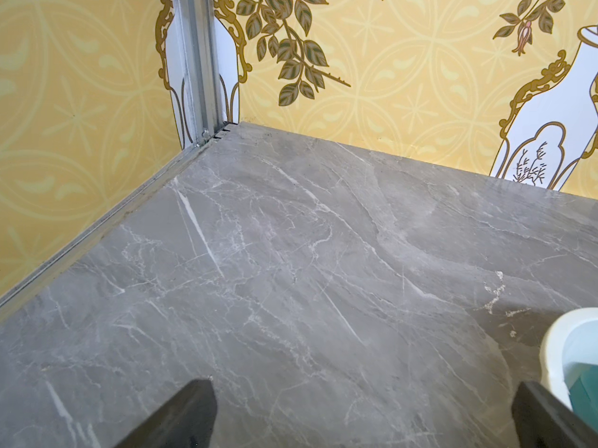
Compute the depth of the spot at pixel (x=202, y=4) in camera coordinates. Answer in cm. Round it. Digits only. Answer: 45
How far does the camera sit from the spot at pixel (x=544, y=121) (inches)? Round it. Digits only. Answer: 16
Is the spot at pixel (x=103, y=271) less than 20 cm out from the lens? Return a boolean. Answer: false
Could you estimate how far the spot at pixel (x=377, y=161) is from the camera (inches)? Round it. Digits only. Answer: 18
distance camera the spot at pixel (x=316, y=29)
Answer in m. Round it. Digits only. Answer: 0.44
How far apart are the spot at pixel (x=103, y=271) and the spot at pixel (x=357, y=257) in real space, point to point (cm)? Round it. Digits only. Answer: 21
